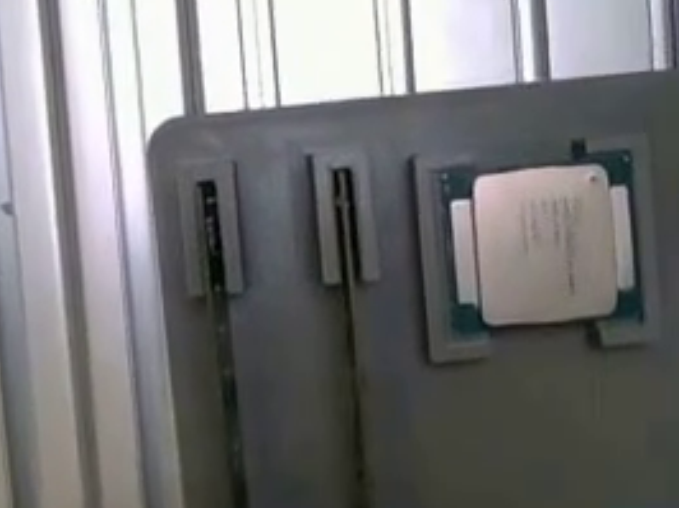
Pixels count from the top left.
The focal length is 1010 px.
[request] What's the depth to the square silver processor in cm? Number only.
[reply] 27.3
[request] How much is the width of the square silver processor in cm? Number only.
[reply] 3.8
